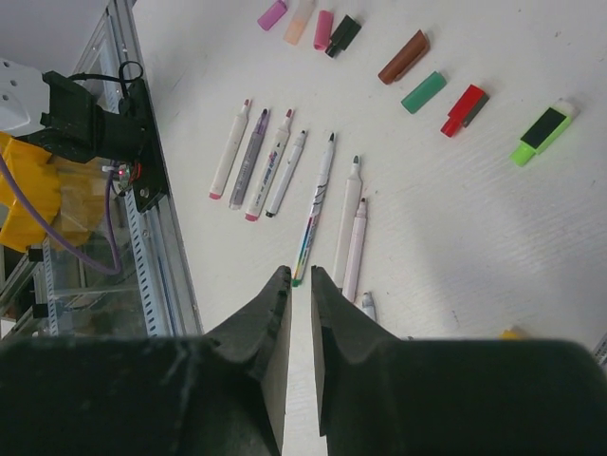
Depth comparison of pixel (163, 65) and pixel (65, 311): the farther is pixel (65, 311).
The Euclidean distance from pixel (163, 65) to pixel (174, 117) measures 0.089 meters.
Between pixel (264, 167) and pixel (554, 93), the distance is 0.230 meters.
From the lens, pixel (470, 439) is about 0.030 meters away.
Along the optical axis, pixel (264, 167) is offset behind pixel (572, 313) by 0.146 meters.
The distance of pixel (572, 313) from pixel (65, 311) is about 0.803 meters.
